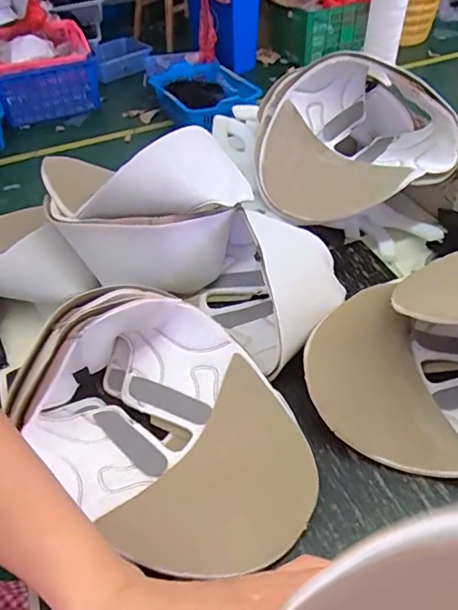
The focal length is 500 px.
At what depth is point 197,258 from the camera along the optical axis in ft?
1.59

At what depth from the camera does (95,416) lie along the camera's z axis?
1.320 feet

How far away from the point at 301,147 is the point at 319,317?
22.1 cm

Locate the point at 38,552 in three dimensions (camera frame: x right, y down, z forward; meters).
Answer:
(-0.087, 0.114, 0.231)

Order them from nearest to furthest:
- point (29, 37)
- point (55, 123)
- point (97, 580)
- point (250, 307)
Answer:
point (97, 580)
point (250, 307)
point (29, 37)
point (55, 123)

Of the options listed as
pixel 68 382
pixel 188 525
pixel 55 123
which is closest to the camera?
pixel 188 525

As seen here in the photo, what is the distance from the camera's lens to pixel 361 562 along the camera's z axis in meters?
0.16

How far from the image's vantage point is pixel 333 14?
2.35 m

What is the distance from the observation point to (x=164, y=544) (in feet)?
1.12

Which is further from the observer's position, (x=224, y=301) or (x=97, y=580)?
(x=224, y=301)

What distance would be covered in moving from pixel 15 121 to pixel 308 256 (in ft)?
7.51

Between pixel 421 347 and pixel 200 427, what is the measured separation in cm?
20.5

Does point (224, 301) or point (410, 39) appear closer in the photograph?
point (224, 301)

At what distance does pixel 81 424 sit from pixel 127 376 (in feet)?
0.19

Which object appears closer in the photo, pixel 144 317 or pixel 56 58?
pixel 144 317

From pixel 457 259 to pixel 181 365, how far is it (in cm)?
26.2

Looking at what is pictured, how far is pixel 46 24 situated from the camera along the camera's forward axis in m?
2.00

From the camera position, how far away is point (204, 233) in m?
0.47

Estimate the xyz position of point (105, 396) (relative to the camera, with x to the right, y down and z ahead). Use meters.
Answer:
(-0.105, 0.078, 0.426)

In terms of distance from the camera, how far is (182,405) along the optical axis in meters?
0.41

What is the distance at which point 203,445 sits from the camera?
14.91 inches

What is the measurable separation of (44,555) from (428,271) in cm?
37.2

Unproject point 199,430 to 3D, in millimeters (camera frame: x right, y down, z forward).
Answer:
(-22, 97, 387)
